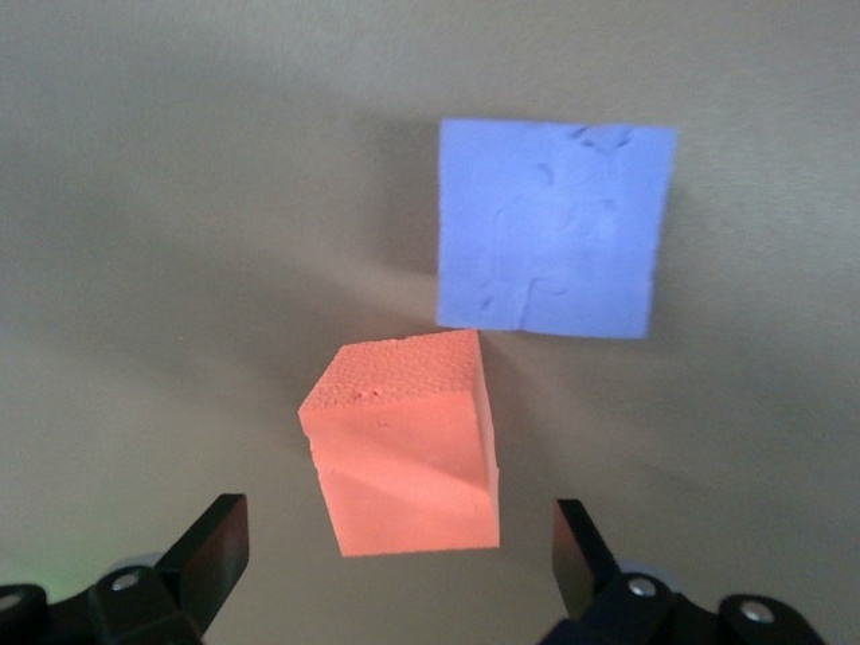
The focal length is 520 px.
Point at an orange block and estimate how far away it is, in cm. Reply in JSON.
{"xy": [395, 419], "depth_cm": 17.0}
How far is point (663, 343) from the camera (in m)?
0.211
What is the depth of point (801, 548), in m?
0.233
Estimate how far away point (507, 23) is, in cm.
18.1
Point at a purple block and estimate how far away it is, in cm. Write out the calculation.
Position in the image: (551, 207)
Edges: (441, 224), (659, 232)
Size in pixels = sqrt((659 - 441)^2 + (232 - 224)^2) = 218 px
Actual size: about 6.0 cm
Depth = focal length * actual size / size in pixels = 520 * 6.0 / 218 = 14.3 cm
